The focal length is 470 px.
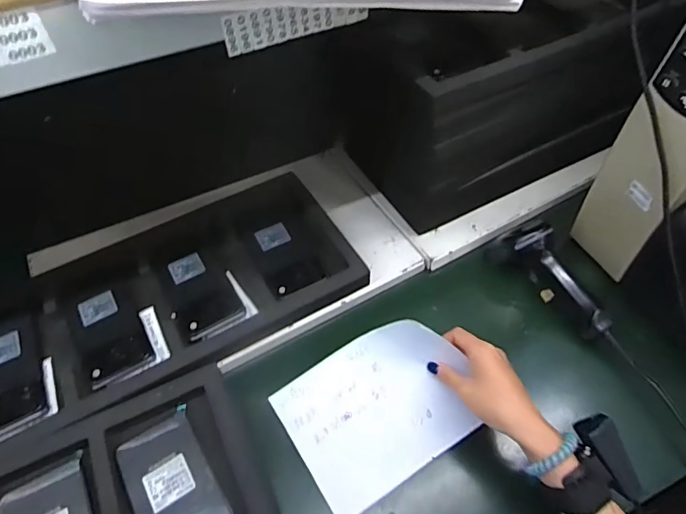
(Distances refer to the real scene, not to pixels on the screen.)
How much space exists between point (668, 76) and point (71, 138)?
77.8 cm

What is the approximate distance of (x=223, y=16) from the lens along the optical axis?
34.3cm

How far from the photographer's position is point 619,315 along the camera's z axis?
59.5cm

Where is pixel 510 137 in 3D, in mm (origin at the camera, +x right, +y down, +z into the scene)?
(216, -155, 606)

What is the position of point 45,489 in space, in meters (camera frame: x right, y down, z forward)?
(-0.275, 0.215, 0.433)

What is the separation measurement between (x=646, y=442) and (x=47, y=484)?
0.631 meters

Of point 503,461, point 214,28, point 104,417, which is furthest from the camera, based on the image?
point 503,461

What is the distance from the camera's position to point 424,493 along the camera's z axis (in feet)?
1.595

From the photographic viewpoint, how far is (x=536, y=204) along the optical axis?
2.269 ft

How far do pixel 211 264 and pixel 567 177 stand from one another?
0.540 m

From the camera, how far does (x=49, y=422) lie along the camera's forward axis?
0.469m

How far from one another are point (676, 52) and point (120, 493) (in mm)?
648

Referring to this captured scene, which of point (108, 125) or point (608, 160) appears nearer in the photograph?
point (608, 160)

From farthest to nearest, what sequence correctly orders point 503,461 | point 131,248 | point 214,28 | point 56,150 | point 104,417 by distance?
point 56,150 → point 131,248 → point 503,461 → point 104,417 → point 214,28

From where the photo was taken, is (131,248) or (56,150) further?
(56,150)

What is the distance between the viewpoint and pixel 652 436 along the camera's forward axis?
0.533 m

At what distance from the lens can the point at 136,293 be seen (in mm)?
587

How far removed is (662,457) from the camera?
20.71 inches

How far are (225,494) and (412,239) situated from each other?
0.387m

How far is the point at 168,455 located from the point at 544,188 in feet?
2.018

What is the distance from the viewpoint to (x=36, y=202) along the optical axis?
71.5cm

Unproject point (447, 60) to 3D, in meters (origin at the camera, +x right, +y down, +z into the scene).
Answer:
(0.121, -0.228, 0.542)

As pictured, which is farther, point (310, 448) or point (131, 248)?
point (131, 248)
